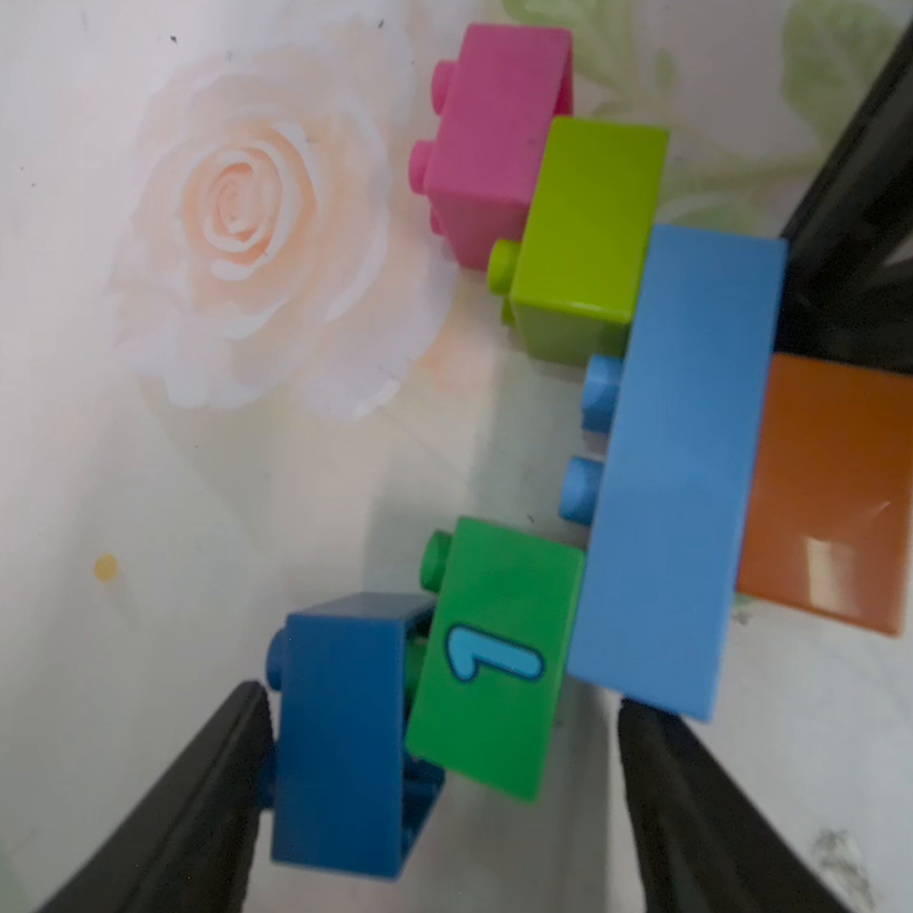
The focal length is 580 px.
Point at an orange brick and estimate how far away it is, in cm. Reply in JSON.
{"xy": [839, 444], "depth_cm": 7.9}
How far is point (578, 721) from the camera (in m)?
0.106
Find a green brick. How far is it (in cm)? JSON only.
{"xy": [503, 579], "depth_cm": 8.4}
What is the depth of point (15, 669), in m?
0.135
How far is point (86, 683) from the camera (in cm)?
13.0
